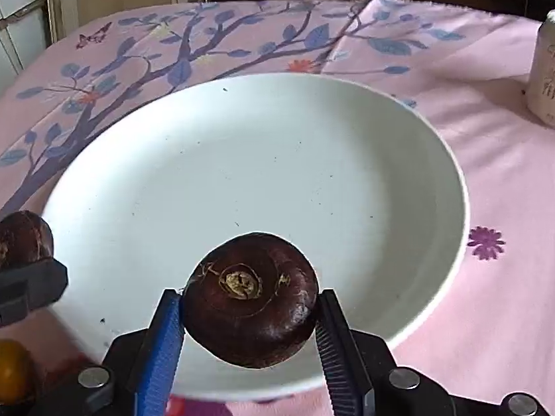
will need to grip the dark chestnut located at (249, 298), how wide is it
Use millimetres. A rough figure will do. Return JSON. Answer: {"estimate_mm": 39}
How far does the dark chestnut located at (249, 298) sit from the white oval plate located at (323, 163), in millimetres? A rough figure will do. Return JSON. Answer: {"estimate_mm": 178}
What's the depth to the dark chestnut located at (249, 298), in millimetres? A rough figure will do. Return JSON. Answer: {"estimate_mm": 115}
